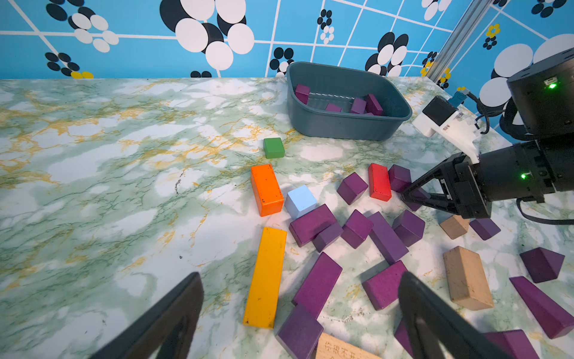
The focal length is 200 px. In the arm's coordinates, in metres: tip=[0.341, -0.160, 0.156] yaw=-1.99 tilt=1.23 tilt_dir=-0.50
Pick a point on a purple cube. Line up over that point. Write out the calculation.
Purple cube: at (311, 296)
Where the gripper would land: (268, 324)
Gap right in the picture ≈ 0.043 m
Gap up in the picture ≈ 0.024 m
Picture right, in the arm's axes = (cos(yaw), sin(yaw)) = (cos(-1.99), sin(-1.99)) = (-0.407, -0.913)
Picture up, in the arm's axes = (-sin(yaw), cos(yaw)) = (0.913, -0.407)
Move = gap right × picture right + gap up × picture up = 0.043 × (-0.407, -0.913) + 0.024 × (0.913, -0.407) = (0.004, -0.049) m
Target = tip + move = (0.341, -0.160) + (0.004, -0.049) = (0.345, -0.209) m
Distance to move = √(0.004² + (-0.049)²) = 0.049 m
Lined up already (within 0.02 m)? 0.049 ≥ 0.02, so no
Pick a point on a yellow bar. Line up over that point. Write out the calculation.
Yellow bar: at (264, 292)
Where the gripper would land: (268, 324)
Gap right in the picture ≈ -0.007 m
Gap up in the picture ≈ 0.024 m
Picture right, in the arm's axes = (cos(yaw), sin(yaw)) = (cos(-1.99), sin(-1.99)) = (-0.407, -0.913)
Picture up, in the arm's axes = (-sin(yaw), cos(yaw)) = (0.913, -0.407)
Move = gap right × picture right + gap up × picture up = -0.007 × (-0.407, -0.913) + 0.024 × (0.913, -0.407) = (0.025, -0.003) m
Target = tip + move = (0.341, -0.160) + (0.025, -0.003) = (0.366, -0.163) m
Distance to move = √(0.025² + (-0.003)²) = 0.025 m
Lined up already (within 0.02 m)? 0.025 ≥ 0.02, so no
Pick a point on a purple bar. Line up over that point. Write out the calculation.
Purple bar: at (309, 225)
Where the gripper would land: (268, 324)
Gap right in the picture ≈ 0.045 m
Gap up in the picture ≈ 0.099 m
Picture right, in the arm's axes = (cos(yaw), sin(yaw)) = (cos(-1.99), sin(-1.99)) = (-0.407, -0.913)
Picture up, in the arm's axes = (-sin(yaw), cos(yaw)) = (0.913, -0.407)
Move = gap right × picture right + gap up × picture up = 0.045 × (-0.407, -0.913) + 0.099 × (0.913, -0.407) = (0.072, -0.081) m
Target = tip + move = (0.341, -0.160) + (0.072, -0.081) = (0.413, -0.241) m
Distance to move = √(0.072² + (-0.081)²) = 0.108 m
Lined up already (within 0.02 m)? 0.108 ≥ 0.02, so no
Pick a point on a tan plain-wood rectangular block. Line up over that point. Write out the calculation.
Tan plain-wood rectangular block: at (469, 288)
Where the gripper would land: (268, 324)
Gap right in the picture ≈ 0.229 m
Gap up in the picture ≈ 0.034 m
Picture right, in the arm's axes = (cos(yaw), sin(yaw)) = (cos(-1.99), sin(-1.99)) = (-0.407, -0.913)
Picture up, in the arm's axes = (-sin(yaw), cos(yaw)) = (0.913, -0.407)
Move = gap right × picture right + gap up × picture up = 0.229 × (-0.407, -0.913) + 0.034 × (0.913, -0.407) = (-0.062, -0.223) m
Target = tip + move = (0.341, -0.160) + (-0.062, -0.223) = (0.279, -0.383) m
Distance to move = √((-0.062)² + (-0.223)²) = 0.231 m
Lined up already (within 0.02 m)? 0.231 ≥ 0.02, so no
